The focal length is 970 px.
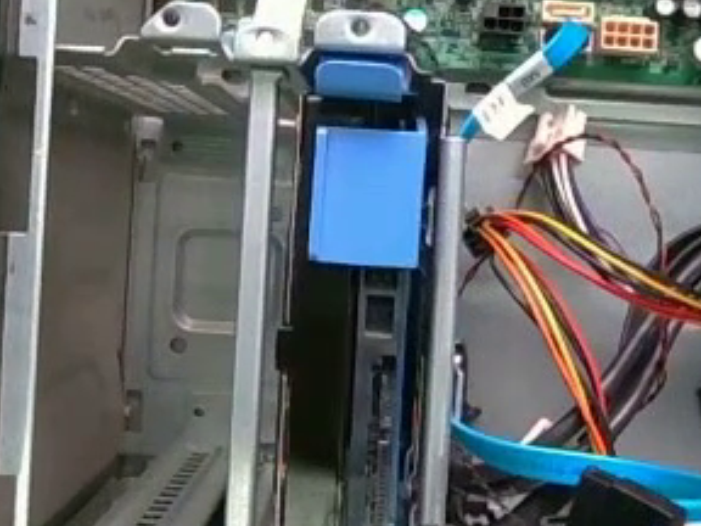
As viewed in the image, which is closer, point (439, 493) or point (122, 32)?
point (439, 493)

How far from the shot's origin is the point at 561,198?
0.309m

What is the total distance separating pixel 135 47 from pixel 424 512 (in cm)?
10.9

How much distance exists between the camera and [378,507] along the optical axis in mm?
192

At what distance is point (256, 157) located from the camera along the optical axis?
18.7 centimetres

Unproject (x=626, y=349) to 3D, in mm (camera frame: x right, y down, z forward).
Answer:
(79, 24, 272)

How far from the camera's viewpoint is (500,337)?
33.6 cm

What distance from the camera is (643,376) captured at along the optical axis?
10.69 inches

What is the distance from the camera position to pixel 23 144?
17.6cm

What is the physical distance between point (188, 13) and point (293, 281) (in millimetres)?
55

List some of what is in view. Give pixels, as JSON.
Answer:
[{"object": "flat blue data cable", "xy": [680, 505]}]

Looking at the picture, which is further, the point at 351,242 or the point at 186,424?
the point at 186,424

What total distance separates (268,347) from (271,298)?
0.034 feet

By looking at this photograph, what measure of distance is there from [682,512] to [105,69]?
0.150 metres

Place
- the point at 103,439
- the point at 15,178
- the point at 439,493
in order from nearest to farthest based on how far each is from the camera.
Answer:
1. the point at 15,178
2. the point at 439,493
3. the point at 103,439

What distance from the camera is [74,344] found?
274 mm

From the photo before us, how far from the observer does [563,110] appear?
32.1 cm

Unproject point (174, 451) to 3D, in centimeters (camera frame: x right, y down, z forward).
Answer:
(-5.8, 6.2, 32.5)
